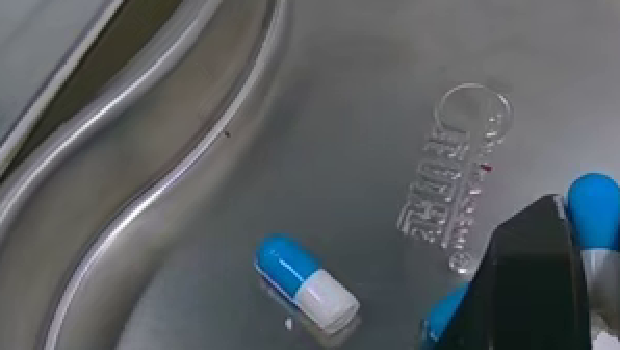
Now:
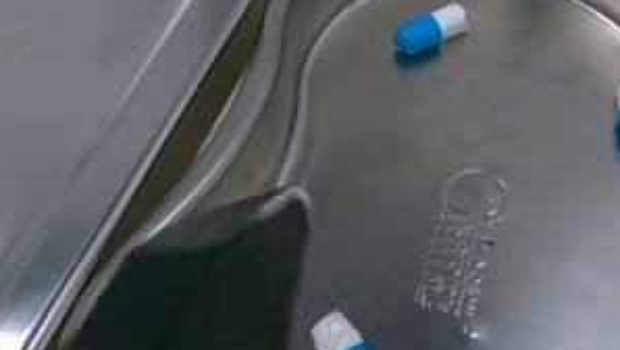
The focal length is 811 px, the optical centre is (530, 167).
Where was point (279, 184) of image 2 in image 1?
[249, 82]
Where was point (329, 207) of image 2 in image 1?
[304, 112]
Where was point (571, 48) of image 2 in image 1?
out of view
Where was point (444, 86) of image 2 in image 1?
out of view
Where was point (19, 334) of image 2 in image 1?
out of view
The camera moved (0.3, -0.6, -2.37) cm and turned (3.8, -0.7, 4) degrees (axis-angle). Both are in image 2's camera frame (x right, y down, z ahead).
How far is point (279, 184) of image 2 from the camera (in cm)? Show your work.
Match in image 1: (249, 82)
Lens distortion: small
Corrected for the turn = (249, 82) rotated by (-3.8, 0.7, -4) degrees = (258, 156)
Shift in y = 156 - 184 = -28 px
Pixels from centre = 156 - 167 = -11 px
Depth = (focal length × move down - pixels from centre × move ahead) / shift = (811 × (-0.6) - (-11) × (-2.37)) / (-28) = (-486.6 - 26.07) / (-28) = -512.67 / (-28) = 18.3 cm
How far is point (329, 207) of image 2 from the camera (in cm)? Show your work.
Match in image 1: (304, 112)
Lens distortion: small
Corrected for the turn = (304, 112) rotated by (-3.8, 0.7, -4) degrees = (314, 181)
Shift in y = 181 - 207 = -26 px
Pixels from centre = 181 - 167 = 14 px
Depth = (focal length × move down - pixels from centre × move ahead) / shift = (811 × (-0.6) - 14 × (-2.37)) / (-26) = (-486.6 - (-33.18)) / (-26) = -453.42 / (-26) = 17.4 cm
